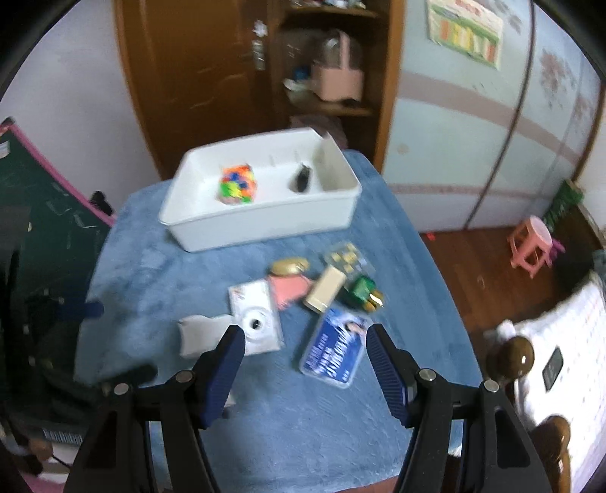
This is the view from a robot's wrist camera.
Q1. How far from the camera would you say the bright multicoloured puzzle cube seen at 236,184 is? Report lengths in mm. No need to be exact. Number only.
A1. 383

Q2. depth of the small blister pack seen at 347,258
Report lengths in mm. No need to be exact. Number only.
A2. 313

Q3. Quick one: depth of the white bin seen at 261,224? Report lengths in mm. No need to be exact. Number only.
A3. 335

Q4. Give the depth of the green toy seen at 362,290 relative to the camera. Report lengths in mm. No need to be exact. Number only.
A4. 276

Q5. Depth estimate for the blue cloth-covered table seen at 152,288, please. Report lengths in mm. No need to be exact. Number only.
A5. 321

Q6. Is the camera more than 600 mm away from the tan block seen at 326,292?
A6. no

